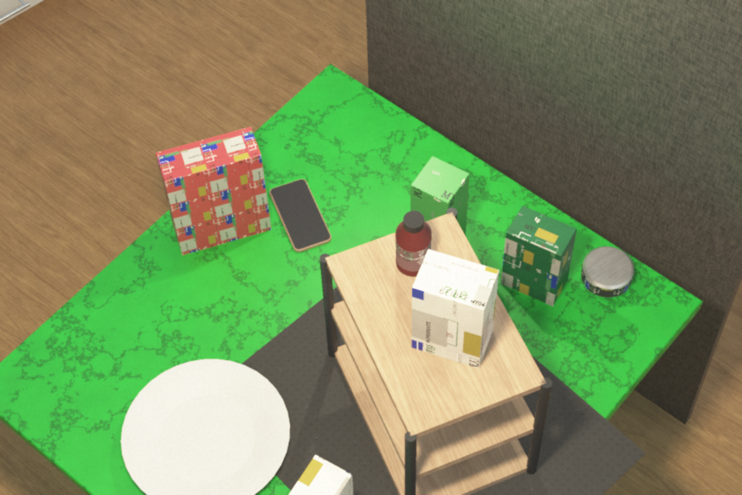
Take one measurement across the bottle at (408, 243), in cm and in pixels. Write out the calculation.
Physical size ≈ 4.9 cm
Endpoints: (396, 243), (430, 243)
Size in pixels = 430 − 396 = 34 px
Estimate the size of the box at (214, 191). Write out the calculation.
Physical size ≈ 16.3 cm
Endpoints: (168, 204), (264, 178)
Size in pixels = √((264 − 168)² + (204 − 178)²) = 99 px
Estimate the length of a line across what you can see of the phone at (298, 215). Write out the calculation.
Physical size ≈ 6.9 cm
Endpoints: (282, 223), (318, 207)
Size in pixels = √((318 − 282)² + (223 − 207)²) = 39 px
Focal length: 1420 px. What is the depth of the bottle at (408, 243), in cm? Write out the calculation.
Distance from the camera = focal length × physical size ÷ size in pixels = 1420 × 4.9 ÷ 34 = 204.6 cm
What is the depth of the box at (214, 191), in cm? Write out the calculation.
Distance from the camera = focal length × physical size ÷ size in pixels = 1420 × 16.3 ÷ 99 = 233.8 cm
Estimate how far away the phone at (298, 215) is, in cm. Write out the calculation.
Distance from the camera = focal length × physical size ÷ size in pixels = 1420 × 6.9 ÷ 39 = 251.2 cm
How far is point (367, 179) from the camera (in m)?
2.527
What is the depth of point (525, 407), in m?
2.104
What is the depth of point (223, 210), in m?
2.380
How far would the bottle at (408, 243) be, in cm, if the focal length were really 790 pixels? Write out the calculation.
Distance from the camera = focal length × physical size ÷ size in pixels = 790 × 4.9 ÷ 34 = 113.9 cm
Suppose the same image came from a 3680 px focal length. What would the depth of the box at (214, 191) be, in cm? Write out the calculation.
Distance from the camera = focal length × physical size ÷ size in pixels = 3680 × 16.3 ÷ 99 = 605.9 cm
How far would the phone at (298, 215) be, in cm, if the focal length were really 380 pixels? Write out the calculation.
Distance from the camera = focal length × physical size ÷ size in pixels = 380 × 6.9 ÷ 39 = 67.2 cm
